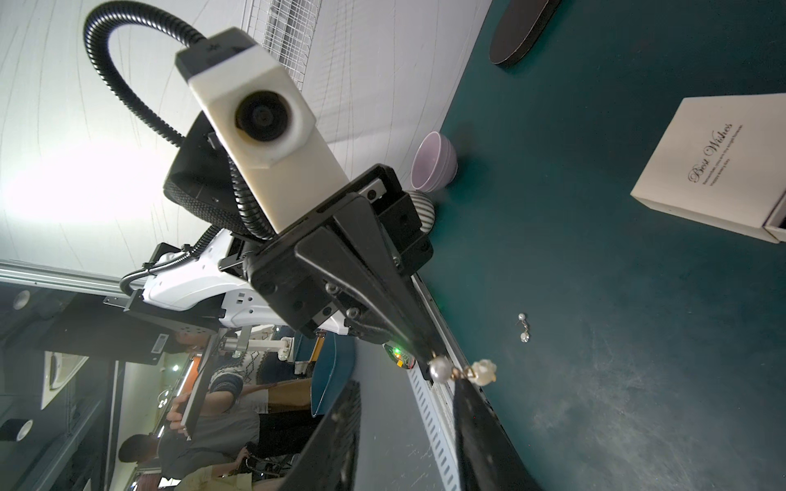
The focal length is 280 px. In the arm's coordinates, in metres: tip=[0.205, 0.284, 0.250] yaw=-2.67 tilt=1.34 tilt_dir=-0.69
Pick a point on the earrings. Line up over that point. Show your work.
Earrings: at (441, 369)
Where the gripper would land: (695, 431)
Offset right in the image: about 0.012 m (as if seen from straight overhead; perspective puts the point's pixel left of the landing spot)
Offset up in the image: about 0.008 m
Image right, in the arm's axes = (cos(yaw), sin(yaw)) = (cos(-2.67), sin(-2.67)) = (-0.891, -0.454)
Image up, in the arm's axes = (-sin(yaw), cos(yaw)) = (0.454, -0.891)
Move = offset right * image right + offset up * image up = 0.012 * (-0.891, -0.454) + 0.008 * (0.454, -0.891) = (-0.007, -0.013) m
Target = tip + move = (0.205, 0.284) + (-0.007, -0.013) = (0.198, 0.271) m
Length of the move = sqrt((-0.007)^2 + (-0.013)^2) = 0.015 m
Lined up to begin with (within 0.02 m)? 0.015 < 0.02, so yes
